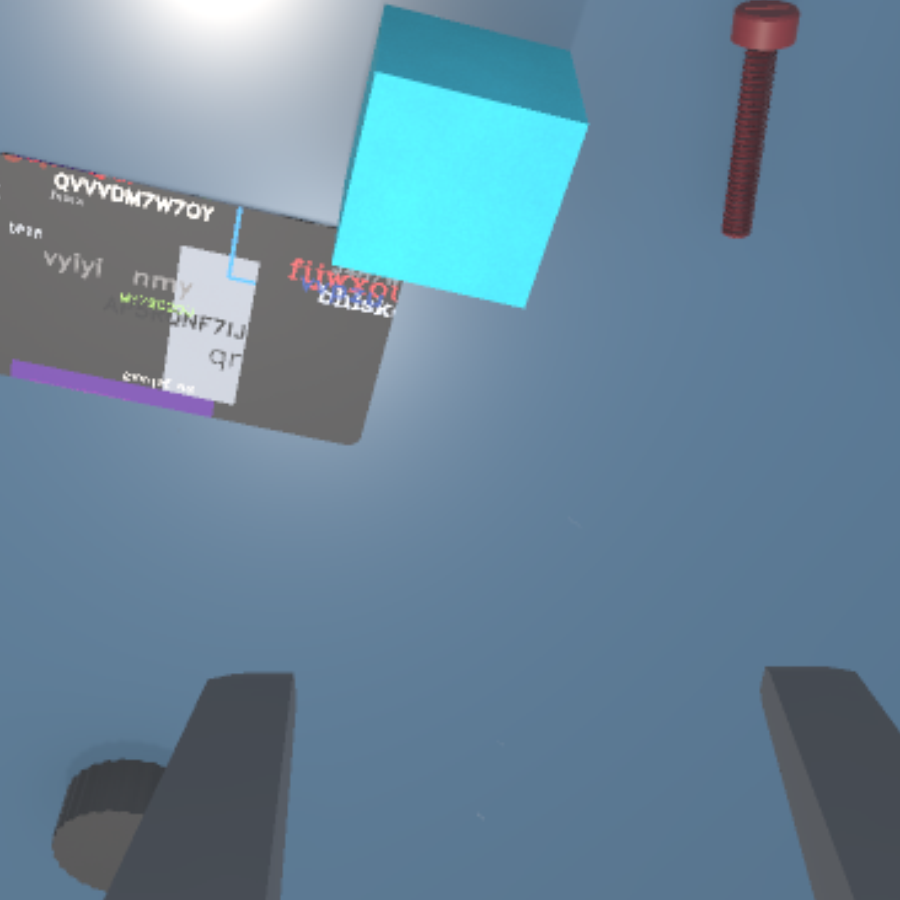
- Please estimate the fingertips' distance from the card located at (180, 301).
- roughly 16.2 centimeters
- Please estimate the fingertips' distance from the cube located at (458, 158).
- roughly 10.9 centimeters
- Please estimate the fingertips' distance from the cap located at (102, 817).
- roughly 25.9 centimeters
